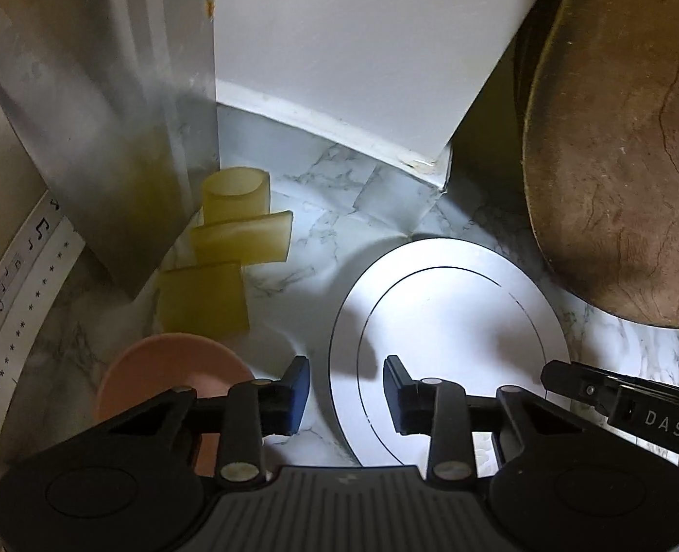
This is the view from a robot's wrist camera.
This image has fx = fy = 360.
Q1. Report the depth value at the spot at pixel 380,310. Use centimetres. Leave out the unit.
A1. 19.5

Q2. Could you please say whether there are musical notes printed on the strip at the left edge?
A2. Yes, there are.

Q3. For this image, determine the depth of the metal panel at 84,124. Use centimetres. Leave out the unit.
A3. 9.0

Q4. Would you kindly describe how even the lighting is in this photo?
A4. The lighting is uneven, with a bright area around the plate and darker shadows towards the edges.

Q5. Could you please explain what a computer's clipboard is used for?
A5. It temporarily holds copied or cut content so that it can be pasted elsewhere.

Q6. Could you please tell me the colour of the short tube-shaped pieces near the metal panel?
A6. Yellowish green

